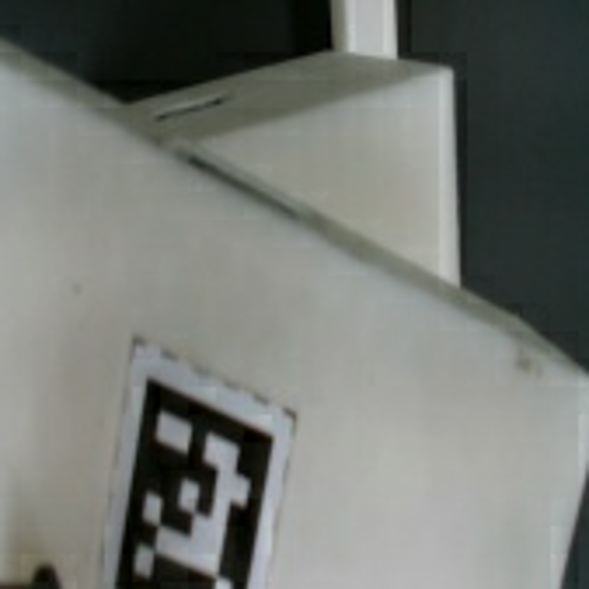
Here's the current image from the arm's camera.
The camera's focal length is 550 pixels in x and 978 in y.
What's the distance from my viewpoint to the spot at (x=454, y=587) (centimeters)?
=> 9 cm
How far into the scene is the spot at (x=406, y=507), counting from the camera (centimeters)?
=> 9 cm
How far is the spot at (x=433, y=399) away from the spot at (x=569, y=381) (centimeters)?
=> 2 cm
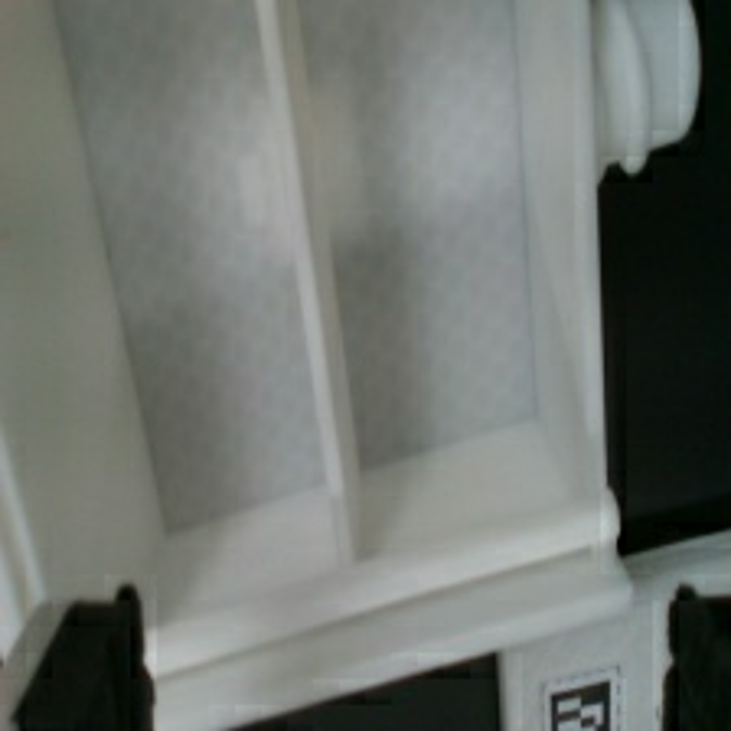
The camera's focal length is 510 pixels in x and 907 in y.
What's the distance from my viewpoint to the spot at (x=487, y=171) (centimeters)?
=> 15 cm
How far into the scene is the spot at (x=510, y=631), counting from the camera (centimeters)?
=> 11 cm
How far is the spot at (x=275, y=171) away from the spot at (x=27, y=262) (centimeters)?
=> 6 cm
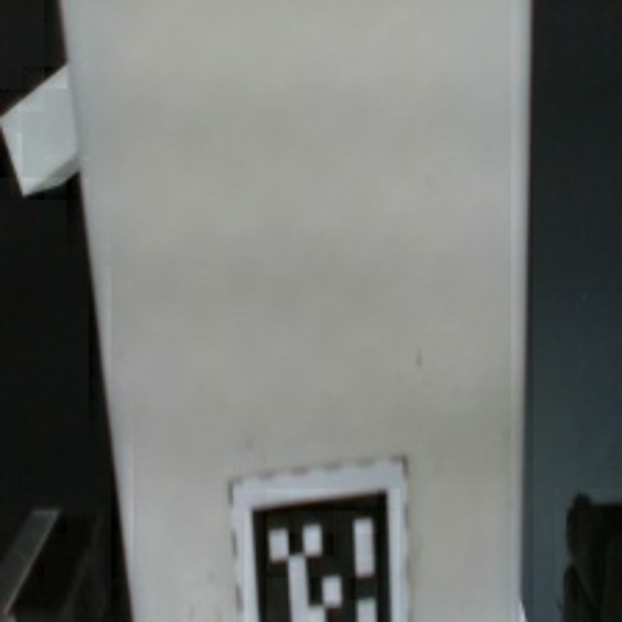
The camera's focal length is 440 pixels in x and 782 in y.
What's the distance from my viewpoint to the spot at (x=387, y=548) (centimeters)?
=> 6 cm
How far into the scene is the spot at (x=187, y=279), counting from the camera (centimeters)?
=> 6 cm
How far is the spot at (x=112, y=256) away from the spot at (x=390, y=456) (centimeters)?
=> 4 cm
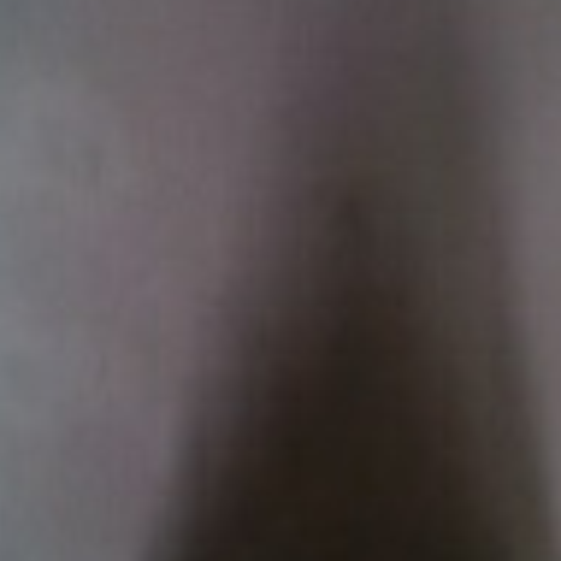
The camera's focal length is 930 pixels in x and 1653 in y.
What's the distance from my viewpoint to the spot at (x=310, y=380) (centimeters)?
=> 19 cm
How far into the scene is the spot at (x=91, y=451), counting from the camera (centimeters)?
=> 20 cm
How far is the spot at (x=451, y=67) away from the spot at (x=91, y=451) (centimeters)?
=> 9 cm
